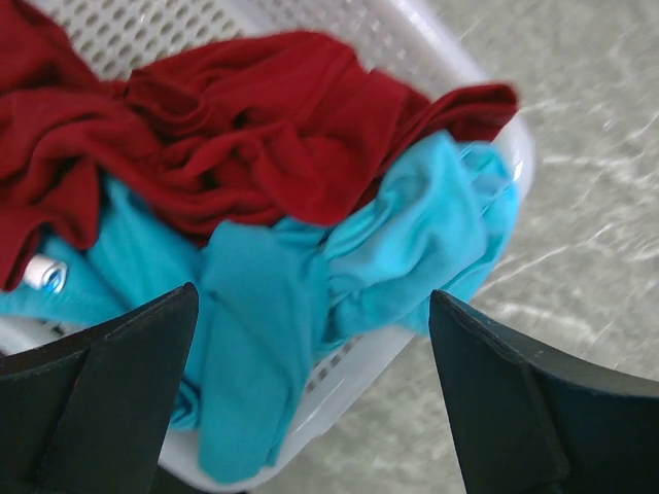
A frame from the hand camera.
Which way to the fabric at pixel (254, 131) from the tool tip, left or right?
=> It's left for the fabric at pixel (254, 131).
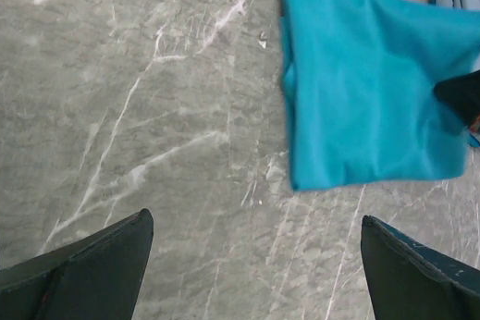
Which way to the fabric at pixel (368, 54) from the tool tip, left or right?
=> It's right for the fabric at pixel (368, 54).
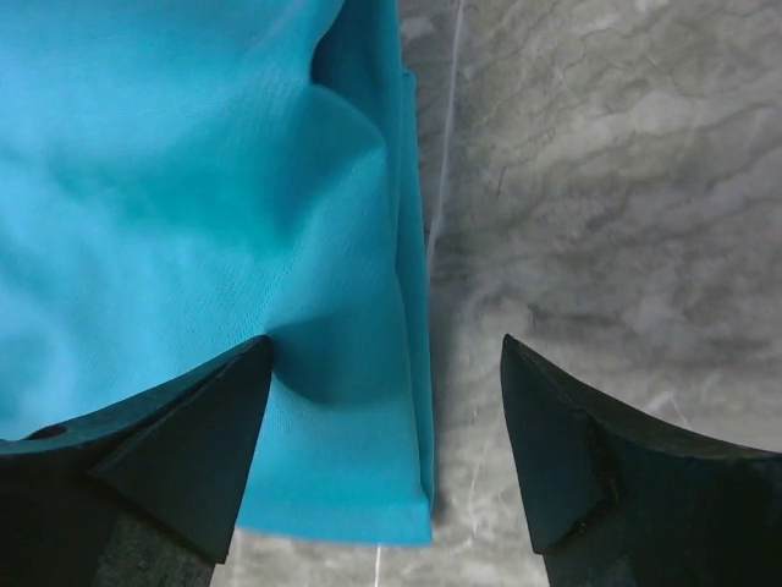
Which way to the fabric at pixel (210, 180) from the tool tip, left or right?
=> It's left for the fabric at pixel (210, 180).
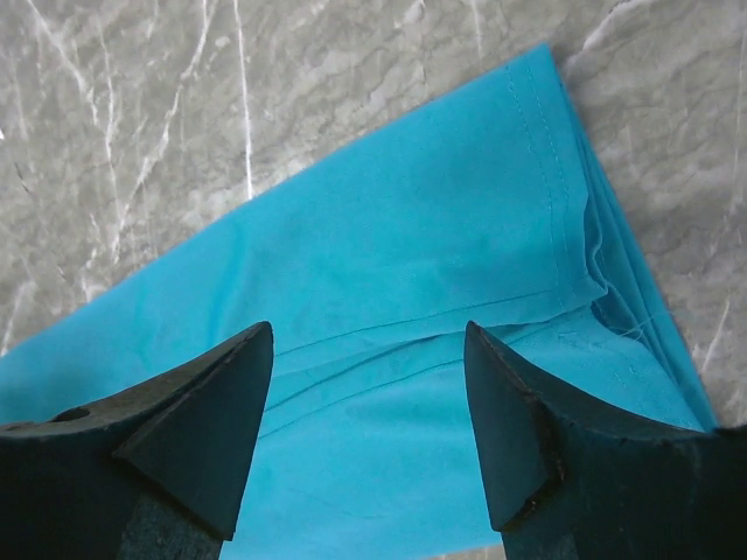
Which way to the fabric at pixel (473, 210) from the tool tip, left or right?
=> It's right for the fabric at pixel (473, 210).
